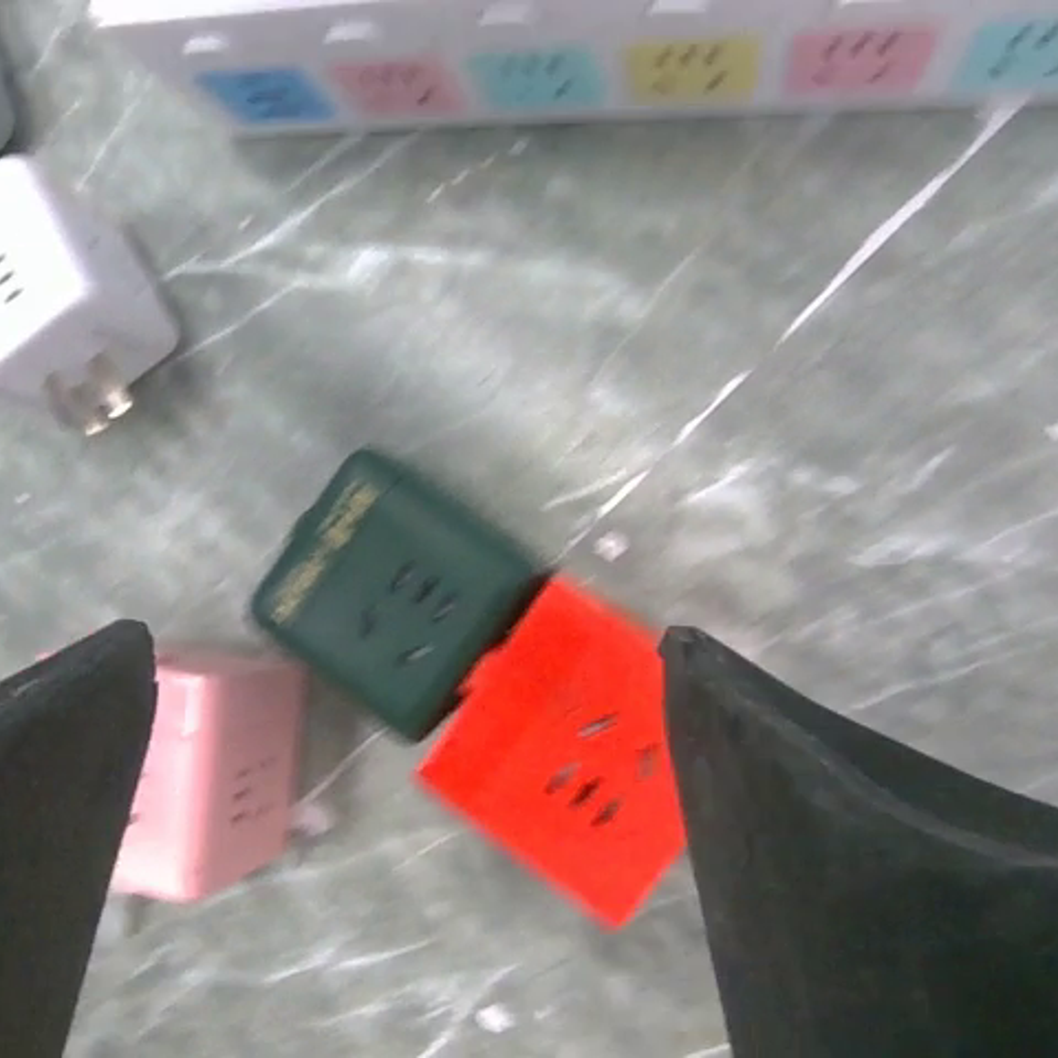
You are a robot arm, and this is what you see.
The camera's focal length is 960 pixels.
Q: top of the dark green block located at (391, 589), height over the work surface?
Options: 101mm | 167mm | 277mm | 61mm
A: 61mm
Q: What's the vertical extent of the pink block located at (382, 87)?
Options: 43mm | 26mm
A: 43mm
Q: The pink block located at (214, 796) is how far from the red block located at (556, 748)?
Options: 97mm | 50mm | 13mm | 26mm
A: 97mm
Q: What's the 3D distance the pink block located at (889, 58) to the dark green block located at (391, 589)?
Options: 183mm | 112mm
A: 183mm
